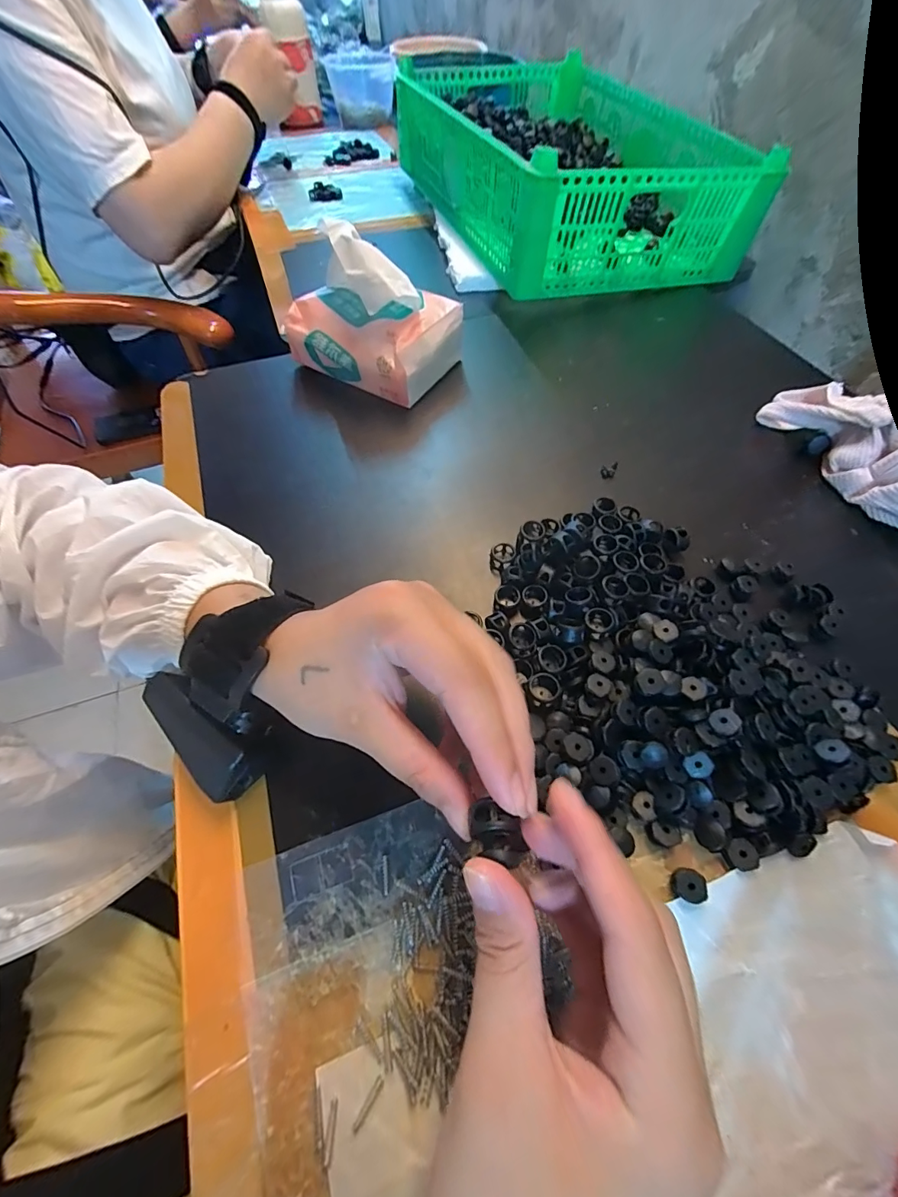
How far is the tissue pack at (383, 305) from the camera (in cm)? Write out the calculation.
Opposite edges: (298, 297), (458, 363)
True size ≈ 15.4 cm
Size in pixels = √((458 − 298)² + (363 − 297)²) = 173 px
Focal length ≈ 430 px
Depth = focal length × true size / size in pixels = 430 × 15.4 / 173 = 38.3 cm
